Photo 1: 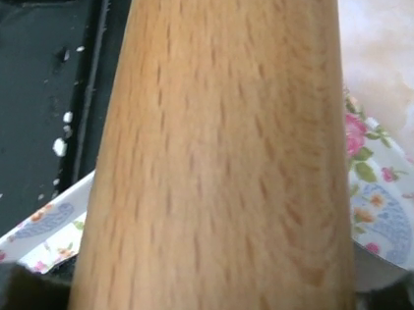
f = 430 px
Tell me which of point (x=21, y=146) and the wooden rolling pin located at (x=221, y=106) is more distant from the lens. Point (x=21, y=146).
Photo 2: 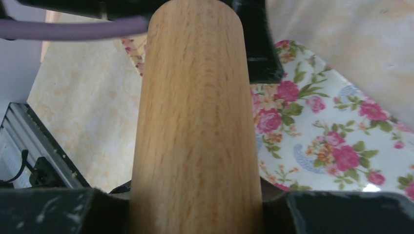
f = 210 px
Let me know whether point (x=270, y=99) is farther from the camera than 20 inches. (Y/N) N.
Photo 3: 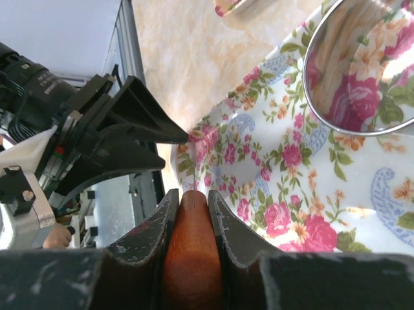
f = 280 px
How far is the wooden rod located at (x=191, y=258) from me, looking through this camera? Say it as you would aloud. Three inches.
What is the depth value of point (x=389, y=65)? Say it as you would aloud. Six inches.
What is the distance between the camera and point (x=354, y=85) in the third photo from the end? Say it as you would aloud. Nine inches.
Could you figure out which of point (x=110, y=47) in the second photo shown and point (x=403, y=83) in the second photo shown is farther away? Point (x=110, y=47) in the second photo shown.
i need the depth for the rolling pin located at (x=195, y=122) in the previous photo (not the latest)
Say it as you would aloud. Three inches.
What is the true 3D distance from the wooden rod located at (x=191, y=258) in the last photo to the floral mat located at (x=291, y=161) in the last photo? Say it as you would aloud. Six inches.
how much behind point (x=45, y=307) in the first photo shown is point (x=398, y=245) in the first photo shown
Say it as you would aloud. Seven inches.
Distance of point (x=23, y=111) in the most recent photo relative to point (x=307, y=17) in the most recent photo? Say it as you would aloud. Eight inches.
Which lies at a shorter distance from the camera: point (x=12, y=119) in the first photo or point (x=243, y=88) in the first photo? Point (x=243, y=88) in the first photo.
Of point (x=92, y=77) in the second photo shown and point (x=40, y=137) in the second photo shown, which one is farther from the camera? Point (x=40, y=137) in the second photo shown.
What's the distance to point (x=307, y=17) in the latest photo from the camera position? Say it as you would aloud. Eight inches.
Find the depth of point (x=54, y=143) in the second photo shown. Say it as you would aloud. Eighteen inches.
